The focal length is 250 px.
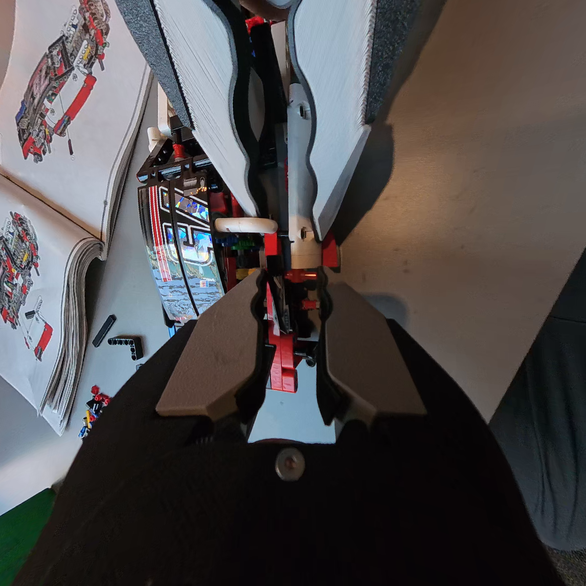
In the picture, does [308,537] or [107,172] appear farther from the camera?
[107,172]

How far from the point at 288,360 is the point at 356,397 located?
0.305 ft

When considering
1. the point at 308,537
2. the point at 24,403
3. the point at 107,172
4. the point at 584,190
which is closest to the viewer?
the point at 308,537

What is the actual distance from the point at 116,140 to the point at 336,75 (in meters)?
0.239

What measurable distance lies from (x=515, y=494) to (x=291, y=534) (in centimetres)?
4.5

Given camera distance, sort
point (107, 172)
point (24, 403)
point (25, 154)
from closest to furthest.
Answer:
1. point (107, 172)
2. point (25, 154)
3. point (24, 403)

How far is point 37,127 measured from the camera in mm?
254

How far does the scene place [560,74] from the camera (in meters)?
0.131

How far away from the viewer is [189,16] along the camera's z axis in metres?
0.080

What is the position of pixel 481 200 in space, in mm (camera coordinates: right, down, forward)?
(115, -56, 150)

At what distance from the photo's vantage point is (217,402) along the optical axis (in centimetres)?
6.5

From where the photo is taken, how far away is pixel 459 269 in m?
0.158

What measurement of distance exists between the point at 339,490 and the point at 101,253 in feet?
0.988

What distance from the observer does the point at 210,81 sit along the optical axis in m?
0.092

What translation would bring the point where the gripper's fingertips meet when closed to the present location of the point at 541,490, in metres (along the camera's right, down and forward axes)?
(0.254, 0.216, 0.099)

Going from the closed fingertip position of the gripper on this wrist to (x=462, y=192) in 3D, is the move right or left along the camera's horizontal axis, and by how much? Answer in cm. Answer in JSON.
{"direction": "right", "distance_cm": 10.6}

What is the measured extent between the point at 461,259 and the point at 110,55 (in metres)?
0.339

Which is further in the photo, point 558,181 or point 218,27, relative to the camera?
point 558,181

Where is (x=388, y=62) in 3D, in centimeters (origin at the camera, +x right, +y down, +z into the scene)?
(3.0, -7.3, 7.8)

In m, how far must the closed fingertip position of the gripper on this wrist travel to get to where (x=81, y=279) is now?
0.234

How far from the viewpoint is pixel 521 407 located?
255 millimetres

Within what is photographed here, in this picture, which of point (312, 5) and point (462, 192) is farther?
point (462, 192)

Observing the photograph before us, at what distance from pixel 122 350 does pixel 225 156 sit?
0.256 meters

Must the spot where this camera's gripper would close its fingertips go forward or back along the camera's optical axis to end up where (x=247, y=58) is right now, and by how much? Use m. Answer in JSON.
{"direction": "back", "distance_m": 0.059}

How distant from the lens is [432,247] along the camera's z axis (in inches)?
6.37

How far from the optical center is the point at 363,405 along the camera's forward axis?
2.55 inches

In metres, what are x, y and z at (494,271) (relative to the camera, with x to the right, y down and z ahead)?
(0.125, -0.013, 0.152)
